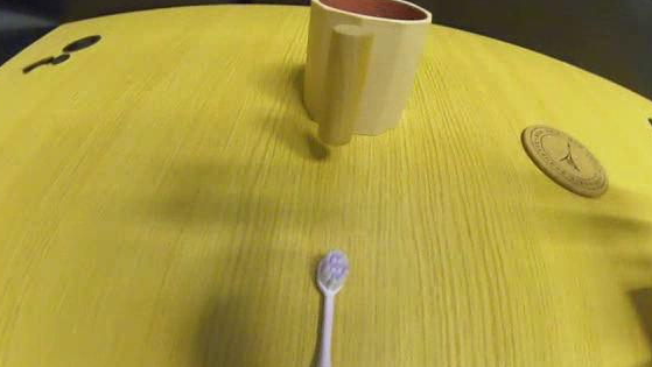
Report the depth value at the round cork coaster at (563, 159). ~28.5cm.
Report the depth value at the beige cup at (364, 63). ~18.8cm.
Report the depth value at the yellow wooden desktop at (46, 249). ~16.7cm.
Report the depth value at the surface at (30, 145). ~23.4cm.
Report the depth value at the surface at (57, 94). ~29.2cm.
